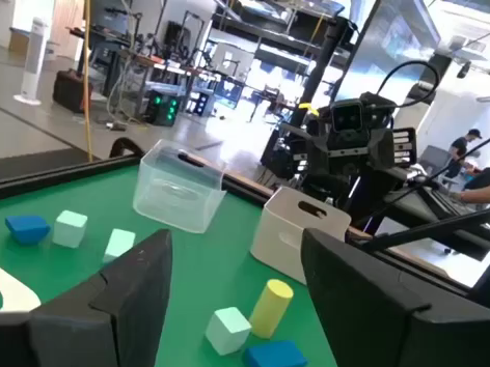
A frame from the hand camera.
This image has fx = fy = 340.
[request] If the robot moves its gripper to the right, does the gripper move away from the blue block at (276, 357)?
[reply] No
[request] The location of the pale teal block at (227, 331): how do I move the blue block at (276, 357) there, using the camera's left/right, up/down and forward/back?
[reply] 2 in to the left, 1 in up, 1 in back
